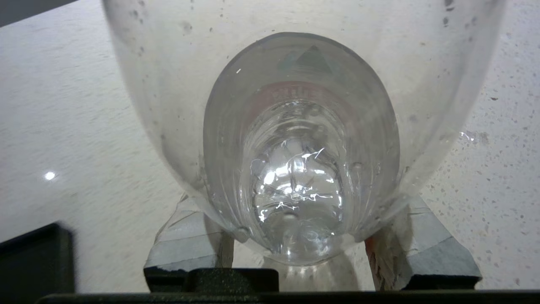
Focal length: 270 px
Prompt: The point at [132, 270] — depth? Reply in plain English.
Response: I'd say 22.0 cm.

Prompt: Is the point at [494, 129] less than 38 cm from the camera? Answer yes or no.
Response: Yes.

Prompt: What's farther from the viewpoint: the point at [140, 123] or the point at [469, 139]? Reply in plain English.
Response: The point at [140, 123] sits farther back.

Prompt: Tell me how far into the scene the point at [99, 186] sits, measured from the camera. Reply in plain English.
Response: Maybe 25.2 cm.

Prompt: how far is the point at [132, 270] from the point at [494, 129] in real life
Reply in plain English.
Response: The distance is about 33.4 cm.

Prompt: So is the point at [51, 235] further from the camera than 10 cm, would you say? Answer yes or no.
Response: Yes.

Prompt: I'm wondering how far the point at [2, 193] is from the point at [99, 186]. Reply in plain English.
Response: About 10.0 cm, straight-line.

Prompt: i need the depth for the point at [2, 193]
Reply in plain English.
Response: Roughly 26.0 cm from the viewpoint.

